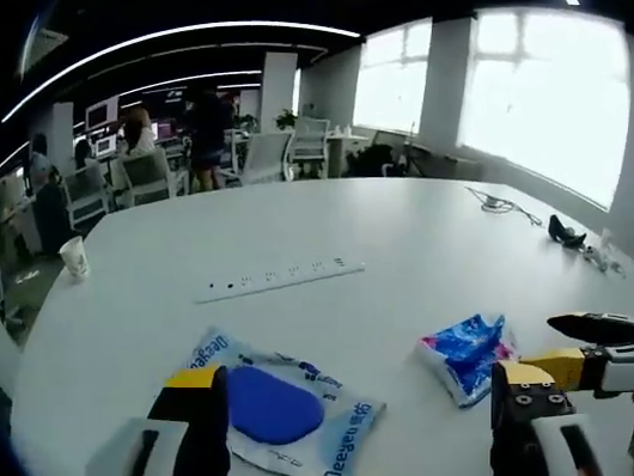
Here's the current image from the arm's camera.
Between point <248, 377> and point <420, 90>, the greater distance from the camera belongs to point <420, 90>.
Relative to the camera, point <489, 288> sits at a depth of 387 millimeters.
The estimated distance from point <420, 90> to point <248, 377> is 3481 millimeters.
Point <363, 389> is at a depth of 234 millimeters.
The estimated depth of point <279, 438> from the camera is 174 millimeters.
The image puts point <390, 252> at a depth of 497 millimeters.
The estimated depth of point <554, 239> from the camera is 630 millimeters.
